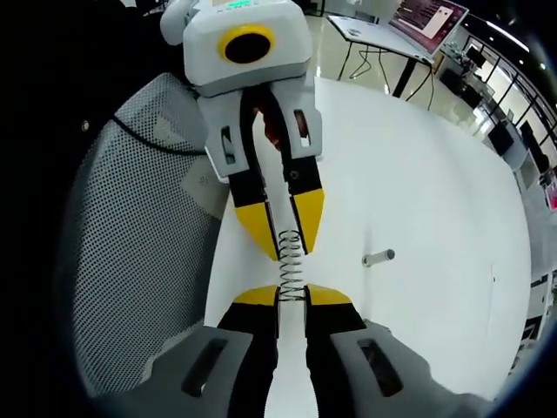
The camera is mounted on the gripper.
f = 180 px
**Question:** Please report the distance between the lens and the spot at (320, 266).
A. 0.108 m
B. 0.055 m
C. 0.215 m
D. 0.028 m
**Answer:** C.

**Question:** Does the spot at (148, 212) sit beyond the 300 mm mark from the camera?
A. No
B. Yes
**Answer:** A.

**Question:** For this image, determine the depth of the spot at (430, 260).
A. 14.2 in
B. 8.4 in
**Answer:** B.

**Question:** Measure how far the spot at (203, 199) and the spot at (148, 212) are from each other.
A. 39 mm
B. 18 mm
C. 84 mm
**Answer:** C.

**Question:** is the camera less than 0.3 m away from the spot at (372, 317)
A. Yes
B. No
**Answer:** A.

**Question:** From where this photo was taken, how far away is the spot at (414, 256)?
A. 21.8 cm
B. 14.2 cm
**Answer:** A.

